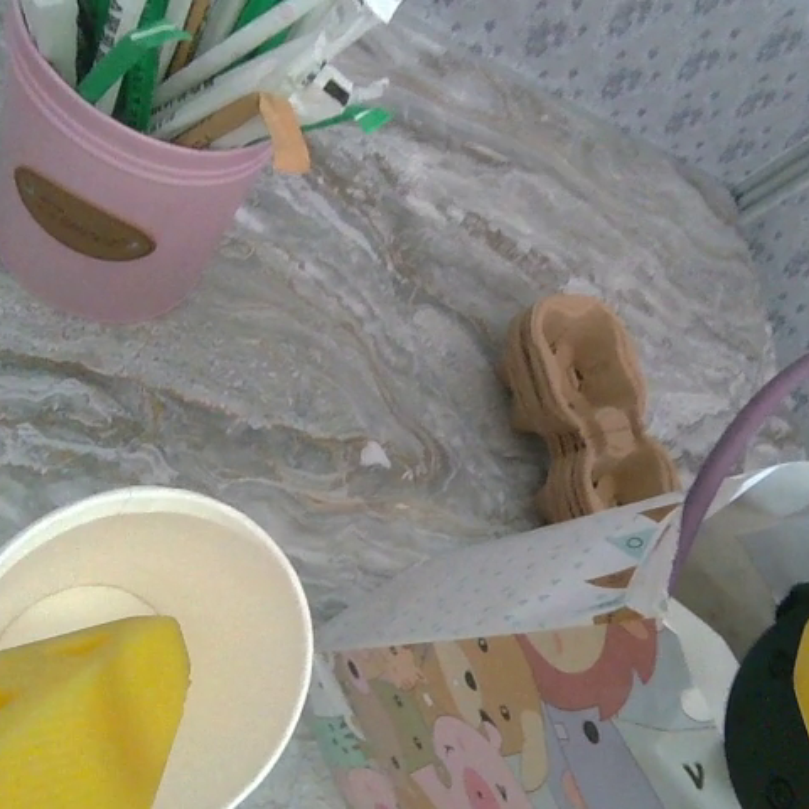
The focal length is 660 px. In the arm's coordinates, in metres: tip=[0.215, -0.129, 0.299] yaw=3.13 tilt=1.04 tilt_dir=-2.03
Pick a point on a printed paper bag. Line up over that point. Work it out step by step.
Printed paper bag: pixel (516, 675)
Where the gripper would land: (117, 695)
Error right in the image ≈ 0.079 m
Error up in the image ≈ 0.004 m
Image right, in the arm's axes = (cos(yaw), sin(yaw)) = (cos(3.13), sin(3.13)) = (-1.000, 0.012)
Image up, in the arm's axes = (-sin(yaw), cos(yaw)) = (-0.012, -1.000)
Move = error right × image right + error up × image up = 0.079 × (-1.000, 0.012) + 0.004 × (-0.012, -1.000) = (-0.079, -0.003) m
New position = tip + move = (0.215, -0.129) + (-0.079, -0.003) = (0.136, -0.132) m
Distance to move = √((-0.079)² + (-0.003)²) = 0.079 m
Lined up before moving (within 0.02 m)? 0.079 ≥ 0.02, so no
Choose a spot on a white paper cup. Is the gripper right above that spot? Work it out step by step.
White paper cup: pixel (127, 551)
Where the gripper would land: (117, 695)
Error right in the image ≈ -0.025 m
Error up in the image ≈ 0.044 m
Image right, in the arm's axes = (cos(yaw), sin(yaw)) = (cos(3.13), sin(3.13)) = (-1.000, 0.012)
Image up, in the arm's axes = (-sin(yaw), cos(yaw)) = (-0.012, -1.000)
Move = error right × image right + error up × image up = -0.025 × (-1.000, 0.012) + 0.044 × (-0.012, -1.000) = (0.024, -0.044) m
New position = tip + move = (0.215, -0.129) + (0.024, -0.044) = (0.239, -0.173) m
Distance to move = √(0.024² + (-0.044)²) = 0.050 m
Lined up (within 0.02 m)? 0.050 ≥ 0.02, so no
